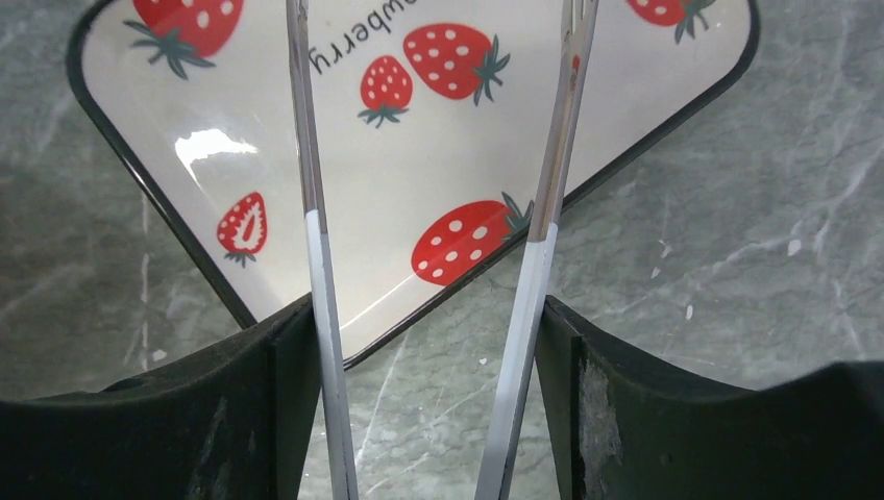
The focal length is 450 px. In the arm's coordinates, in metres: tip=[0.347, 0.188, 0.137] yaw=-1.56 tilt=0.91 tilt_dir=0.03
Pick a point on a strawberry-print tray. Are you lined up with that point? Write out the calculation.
Strawberry-print tray: at (437, 70)
Where the gripper would land if lowered vertically: (447, 288)
Gap right in the picture ~ -0.007 m
Gap up in the picture ~ 0.134 m
Picture right, in the arm's axes = (cos(yaw), sin(yaw)) = (cos(-1.56), sin(-1.56)) = (0.011, -1.000)
Picture up, in the arm's axes = (-sin(yaw), cos(yaw)) = (1.000, 0.011)
Move = gap right * picture right + gap up * picture up = -0.007 * (0.011, -1.000) + 0.134 * (1.000, 0.011) = (0.134, 0.008) m
Goal = tip + move = (0.347, 0.188) + (0.134, 0.008) = (0.481, 0.196) m
Distance to move = sqrt(0.134**2 + 0.008**2) = 0.134 m
Lined up (within 0.02 m)? 0.134 >= 0.02, so no
